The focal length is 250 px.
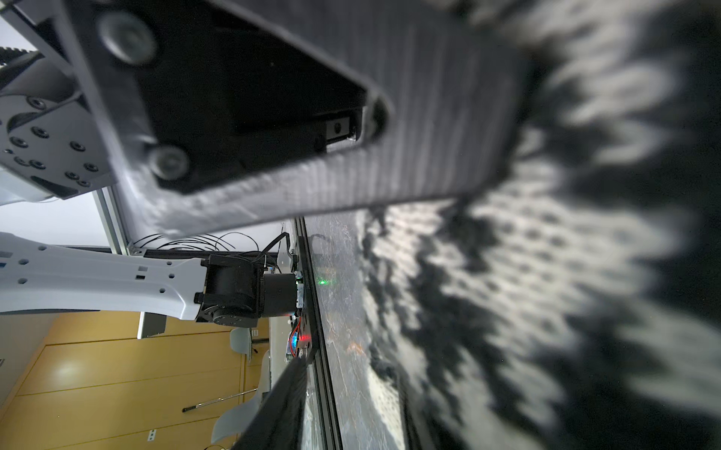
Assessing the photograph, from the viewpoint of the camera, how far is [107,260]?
0.28 metres

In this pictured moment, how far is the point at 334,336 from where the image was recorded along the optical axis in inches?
11.47

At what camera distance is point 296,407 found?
7.8cm

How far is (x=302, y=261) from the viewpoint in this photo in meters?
0.43

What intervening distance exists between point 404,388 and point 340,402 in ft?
0.50

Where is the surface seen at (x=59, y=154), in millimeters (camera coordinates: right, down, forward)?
(-170, -38, 146)

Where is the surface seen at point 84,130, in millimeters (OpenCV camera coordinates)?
(-148, -48, 138)

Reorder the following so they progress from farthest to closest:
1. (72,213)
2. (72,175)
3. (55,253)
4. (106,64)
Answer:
(72,213), (55,253), (72,175), (106,64)

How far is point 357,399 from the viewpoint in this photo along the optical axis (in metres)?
0.23

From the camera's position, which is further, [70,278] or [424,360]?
[70,278]

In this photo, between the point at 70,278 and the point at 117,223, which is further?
the point at 117,223

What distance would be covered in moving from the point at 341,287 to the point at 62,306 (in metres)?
0.30

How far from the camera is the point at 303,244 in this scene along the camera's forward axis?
462mm

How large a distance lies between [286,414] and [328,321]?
0.26m

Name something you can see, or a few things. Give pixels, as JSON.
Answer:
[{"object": "scarf", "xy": [546, 293]}]

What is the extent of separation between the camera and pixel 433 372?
118mm

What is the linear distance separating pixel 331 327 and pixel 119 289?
24.1 centimetres

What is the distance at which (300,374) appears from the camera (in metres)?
0.08
